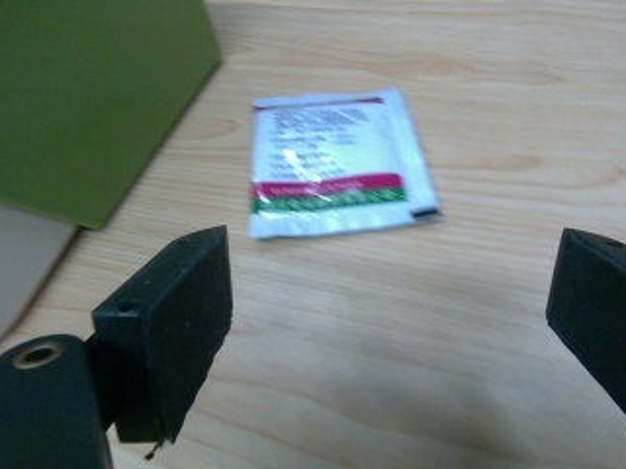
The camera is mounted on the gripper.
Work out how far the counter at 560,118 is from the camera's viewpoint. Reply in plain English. As far as I can tell, the counter at 560,118 is 0.179 m from the camera.
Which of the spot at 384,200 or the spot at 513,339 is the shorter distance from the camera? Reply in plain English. Between the spot at 513,339 and the spot at 384,200, the nearer to the camera turns out to be the spot at 513,339.
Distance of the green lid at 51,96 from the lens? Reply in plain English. The green lid at 51,96 is at a depth of 0.144 m.
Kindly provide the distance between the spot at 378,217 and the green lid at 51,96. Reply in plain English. Taking depth into account, the spot at 378,217 and the green lid at 51,96 are 0.116 m apart.
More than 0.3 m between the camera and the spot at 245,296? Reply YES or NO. NO
